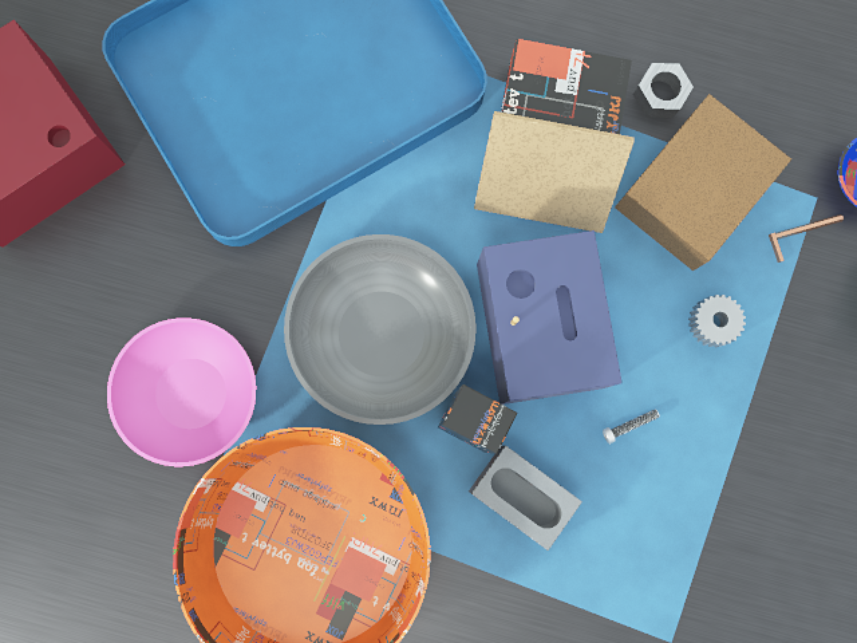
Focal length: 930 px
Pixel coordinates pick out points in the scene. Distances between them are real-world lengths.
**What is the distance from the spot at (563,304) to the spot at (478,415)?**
0.115 m.

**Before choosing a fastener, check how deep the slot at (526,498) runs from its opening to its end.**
0.029 m.

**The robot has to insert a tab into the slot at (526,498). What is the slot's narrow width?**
0.022 m.

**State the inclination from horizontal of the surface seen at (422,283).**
30°.

